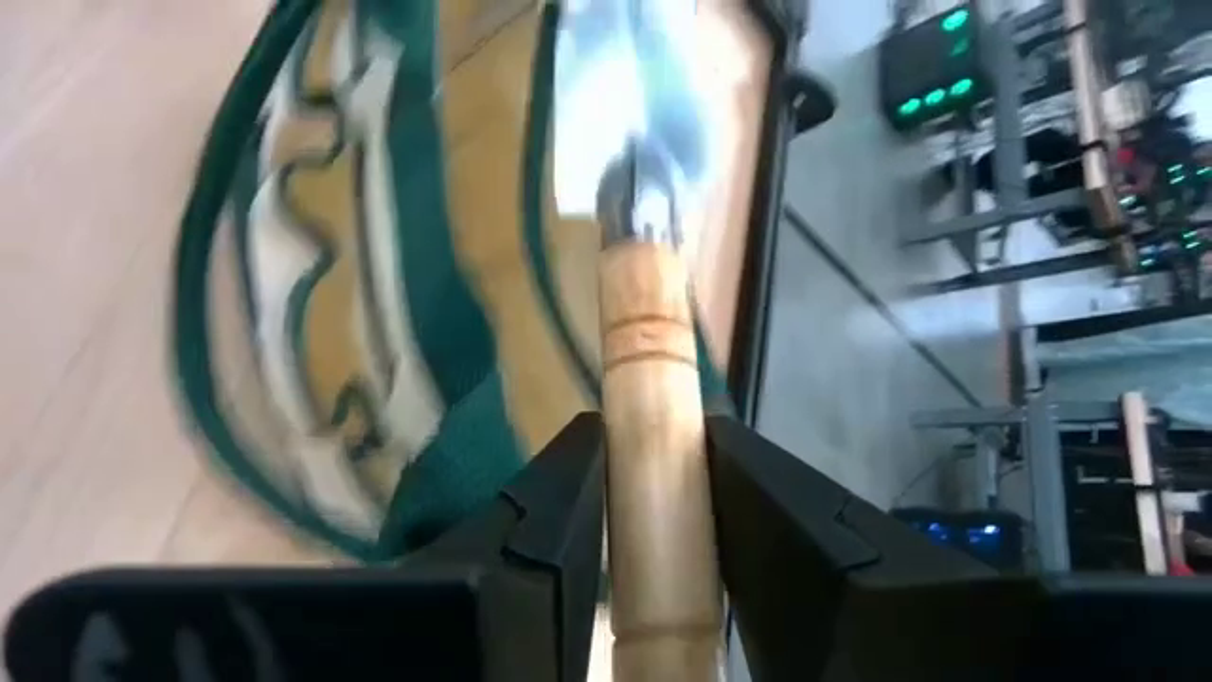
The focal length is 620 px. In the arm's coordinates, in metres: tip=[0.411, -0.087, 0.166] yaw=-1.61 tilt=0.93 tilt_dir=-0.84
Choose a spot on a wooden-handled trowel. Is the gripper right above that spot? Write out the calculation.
Wooden-handled trowel: pixel (648, 360)
Going straight down, the gripper lands at: (318, 466)
Error right in the image ≈ -0.013 m (measured in the arm's xy plane; from this camera angle, the point appears right of the landing spot)
Error up in the image ≈ 0.011 m
Image right, in the arm's axes = (cos(yaw), sin(yaw)) = (cos(-1.61), sin(-1.61)) = (-0.039, -0.999)
Image up, in the arm's axes = (-sin(yaw), cos(yaw)) = (0.999, -0.039)
Move = error right * image right + error up * image up = -0.013 * (-0.039, -0.999) + 0.011 * (0.999, -0.039) = (0.011, 0.013) m
Target = tip + move = (0.411, -0.087) + (0.011, 0.013) = (0.422, -0.074) m
Length of the move = sqrt(0.011^2 + 0.013^2) = 0.017 m
Lined up (within 0.02 m)? 0.017 < 0.02, so yes
